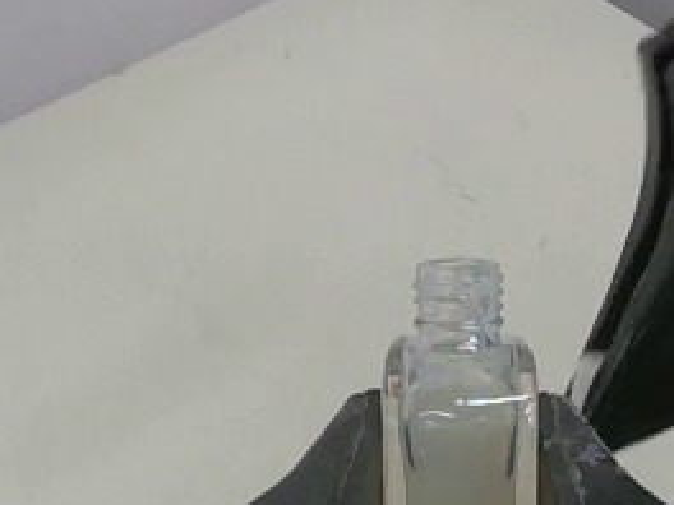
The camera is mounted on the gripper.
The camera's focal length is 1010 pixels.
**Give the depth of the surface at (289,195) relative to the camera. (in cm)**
75 cm

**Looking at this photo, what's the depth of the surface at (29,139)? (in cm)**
78 cm

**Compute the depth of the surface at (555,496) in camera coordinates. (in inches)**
4 in

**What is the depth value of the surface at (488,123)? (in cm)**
80 cm

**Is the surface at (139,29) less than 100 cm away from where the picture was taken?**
yes

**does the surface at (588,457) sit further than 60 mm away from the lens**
yes

